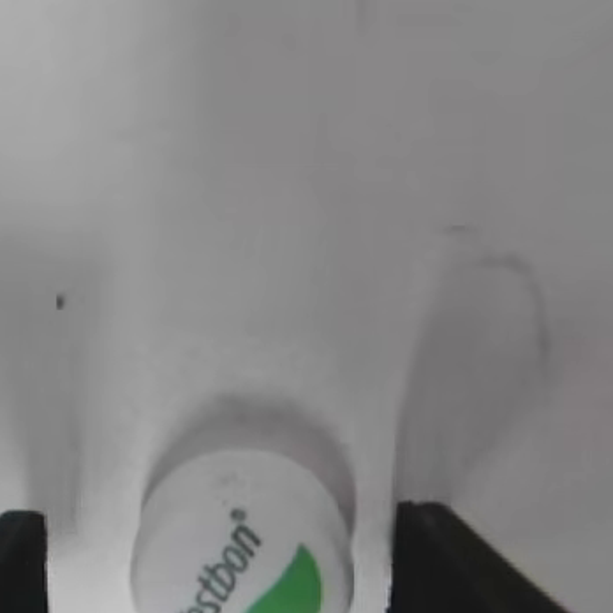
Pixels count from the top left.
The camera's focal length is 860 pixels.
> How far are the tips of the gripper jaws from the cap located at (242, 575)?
1 cm
